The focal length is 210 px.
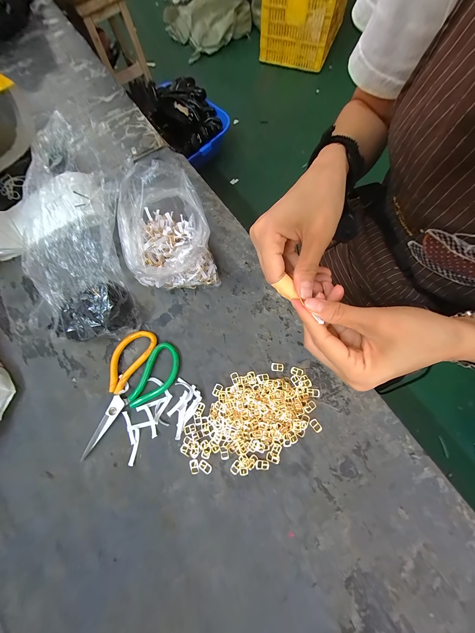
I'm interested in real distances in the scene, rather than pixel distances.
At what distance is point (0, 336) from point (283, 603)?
559 mm

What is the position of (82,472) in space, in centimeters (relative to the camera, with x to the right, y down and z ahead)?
(-22.2, 22.2, 29.5)

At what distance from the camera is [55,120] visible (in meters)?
0.263

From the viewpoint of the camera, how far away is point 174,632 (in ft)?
0.798

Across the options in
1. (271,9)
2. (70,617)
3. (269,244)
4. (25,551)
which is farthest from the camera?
(271,9)

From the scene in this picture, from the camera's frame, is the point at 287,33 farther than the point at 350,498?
Yes

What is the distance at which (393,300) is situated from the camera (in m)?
0.302

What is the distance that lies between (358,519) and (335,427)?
10.8cm

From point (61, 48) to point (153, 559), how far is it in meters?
1.060

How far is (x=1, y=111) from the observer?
40.5cm

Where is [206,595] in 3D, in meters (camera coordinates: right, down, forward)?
(-0.038, 0.339, 0.251)

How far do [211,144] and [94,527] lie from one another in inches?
58.01

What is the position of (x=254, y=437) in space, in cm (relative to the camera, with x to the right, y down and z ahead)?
(2.4, 17.2, 29.4)

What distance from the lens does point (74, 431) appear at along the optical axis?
1.015 ft

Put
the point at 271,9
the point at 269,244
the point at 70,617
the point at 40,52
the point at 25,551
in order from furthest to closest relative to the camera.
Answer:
1. the point at 271,9
2. the point at 40,52
3. the point at 25,551
4. the point at 70,617
5. the point at 269,244

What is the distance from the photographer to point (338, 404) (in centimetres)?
30.3

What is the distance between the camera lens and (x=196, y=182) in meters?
0.398

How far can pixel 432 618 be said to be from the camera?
0.243 metres

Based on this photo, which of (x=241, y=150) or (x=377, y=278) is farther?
(x=241, y=150)

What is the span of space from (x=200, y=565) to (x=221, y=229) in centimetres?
48.7

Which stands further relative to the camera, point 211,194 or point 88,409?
point 211,194

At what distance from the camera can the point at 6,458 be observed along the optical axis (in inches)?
12.13

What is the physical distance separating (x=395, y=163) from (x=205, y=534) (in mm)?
489
